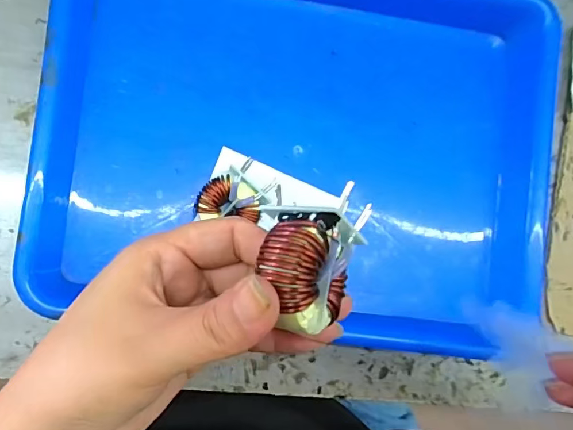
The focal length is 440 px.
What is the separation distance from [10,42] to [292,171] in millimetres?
206

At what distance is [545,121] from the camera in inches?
13.01

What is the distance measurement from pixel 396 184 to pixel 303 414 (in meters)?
0.199

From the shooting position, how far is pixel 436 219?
1.068 ft

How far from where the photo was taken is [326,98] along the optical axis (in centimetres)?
31.8

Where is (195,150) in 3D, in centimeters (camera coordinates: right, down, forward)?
(-6.3, -4.2, 29.0)

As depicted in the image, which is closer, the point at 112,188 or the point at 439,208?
the point at 112,188

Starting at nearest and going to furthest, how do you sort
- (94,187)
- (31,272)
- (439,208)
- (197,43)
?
(31,272), (94,187), (197,43), (439,208)

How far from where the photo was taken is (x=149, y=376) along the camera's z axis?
0.141m

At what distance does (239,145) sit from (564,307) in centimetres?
26.2

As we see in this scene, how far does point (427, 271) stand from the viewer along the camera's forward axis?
318 mm

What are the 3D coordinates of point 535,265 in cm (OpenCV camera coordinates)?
(16.2, 3.5, 31.5)

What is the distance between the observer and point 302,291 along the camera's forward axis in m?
0.139

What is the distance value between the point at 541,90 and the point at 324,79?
0.487 feet

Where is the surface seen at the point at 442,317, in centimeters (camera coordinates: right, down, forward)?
(9.7, 6.7, 29.4)

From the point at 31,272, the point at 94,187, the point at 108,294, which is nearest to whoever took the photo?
the point at 108,294

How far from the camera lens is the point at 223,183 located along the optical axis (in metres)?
0.272

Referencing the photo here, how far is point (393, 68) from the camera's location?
1.102ft

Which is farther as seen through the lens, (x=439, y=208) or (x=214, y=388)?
(x=439, y=208)

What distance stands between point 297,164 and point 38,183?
167 mm

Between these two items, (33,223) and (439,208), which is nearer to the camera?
(33,223)

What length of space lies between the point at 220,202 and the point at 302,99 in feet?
0.317

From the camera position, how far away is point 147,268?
6.66 inches
